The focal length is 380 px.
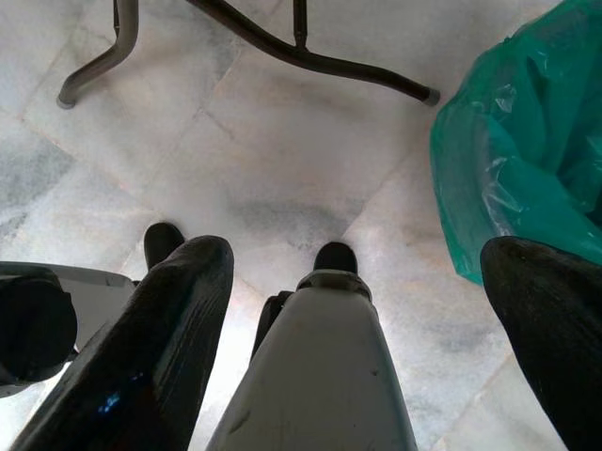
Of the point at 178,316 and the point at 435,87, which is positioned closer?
the point at 178,316

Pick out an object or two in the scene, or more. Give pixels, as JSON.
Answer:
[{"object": "green plastic bag", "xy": [527, 141]}]

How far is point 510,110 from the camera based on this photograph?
323 mm

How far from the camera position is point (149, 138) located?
0.635 metres

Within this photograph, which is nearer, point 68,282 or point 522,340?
point 522,340

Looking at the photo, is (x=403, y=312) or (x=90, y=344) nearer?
(x=90, y=344)

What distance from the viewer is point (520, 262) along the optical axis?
83 millimetres

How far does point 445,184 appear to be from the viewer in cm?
39.2

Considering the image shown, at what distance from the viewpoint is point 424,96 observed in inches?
22.49

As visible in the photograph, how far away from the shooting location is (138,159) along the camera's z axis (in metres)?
0.638

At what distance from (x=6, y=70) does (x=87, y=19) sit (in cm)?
17.2

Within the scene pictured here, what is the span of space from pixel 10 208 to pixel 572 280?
0.817 metres

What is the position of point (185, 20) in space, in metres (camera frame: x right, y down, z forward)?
(-0.189, -0.331, 0.620)

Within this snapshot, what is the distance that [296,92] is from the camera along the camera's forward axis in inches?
24.03

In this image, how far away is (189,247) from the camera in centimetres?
8.9

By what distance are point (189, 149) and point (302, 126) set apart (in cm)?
19.2

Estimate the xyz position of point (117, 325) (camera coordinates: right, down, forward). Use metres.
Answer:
(-0.030, 0.017, 0.061)

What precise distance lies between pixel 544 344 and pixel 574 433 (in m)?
0.016
